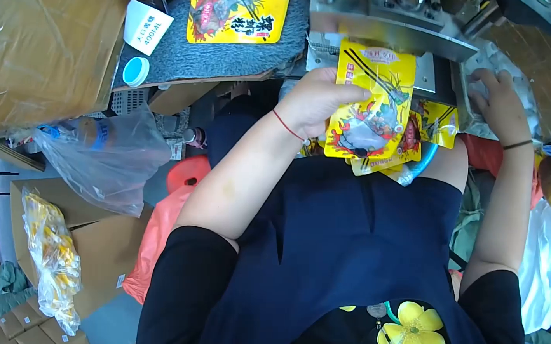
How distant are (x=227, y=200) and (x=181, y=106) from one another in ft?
2.709

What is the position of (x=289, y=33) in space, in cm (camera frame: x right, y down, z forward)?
(2.0, -23.0, 35.0)

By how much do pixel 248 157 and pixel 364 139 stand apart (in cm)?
16.3

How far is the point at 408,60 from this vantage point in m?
0.283

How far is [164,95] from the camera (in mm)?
840

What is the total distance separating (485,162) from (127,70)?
111.3cm

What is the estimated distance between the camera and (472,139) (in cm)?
69.0

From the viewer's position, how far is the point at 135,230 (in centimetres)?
105.1

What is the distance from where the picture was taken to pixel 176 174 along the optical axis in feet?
3.085

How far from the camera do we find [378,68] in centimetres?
29.2

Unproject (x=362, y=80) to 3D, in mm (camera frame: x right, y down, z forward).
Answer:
(116, -127, 297)

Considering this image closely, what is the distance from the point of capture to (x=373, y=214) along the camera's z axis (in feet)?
1.142

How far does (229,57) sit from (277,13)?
0.113 meters

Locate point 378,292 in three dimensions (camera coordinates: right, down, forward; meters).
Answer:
(0.115, 0.135, 0.229)

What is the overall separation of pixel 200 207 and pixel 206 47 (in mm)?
281

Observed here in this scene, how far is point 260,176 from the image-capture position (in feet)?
1.039

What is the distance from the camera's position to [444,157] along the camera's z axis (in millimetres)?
475

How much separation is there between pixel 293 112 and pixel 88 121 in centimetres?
62.2
